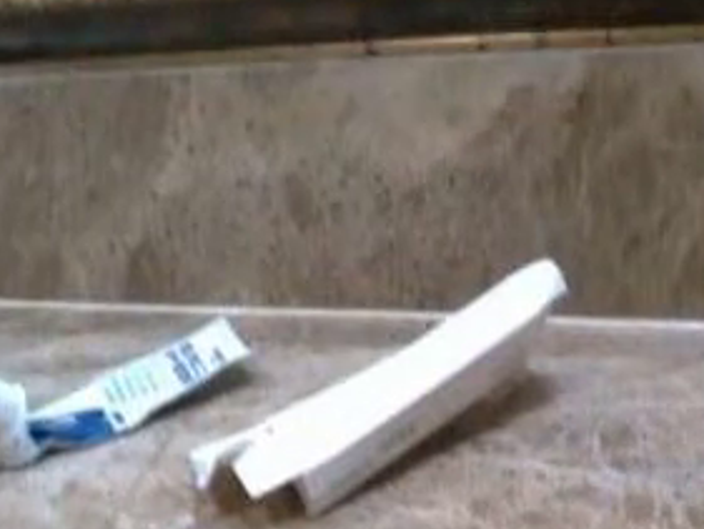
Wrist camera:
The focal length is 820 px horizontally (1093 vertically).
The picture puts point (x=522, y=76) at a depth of 47.5 cm.
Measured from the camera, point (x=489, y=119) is 48.8 cm away.
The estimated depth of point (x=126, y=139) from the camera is 59.4 cm.
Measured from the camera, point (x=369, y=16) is 50.6 cm away.
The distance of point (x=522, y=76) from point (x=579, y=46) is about 3.6 cm.
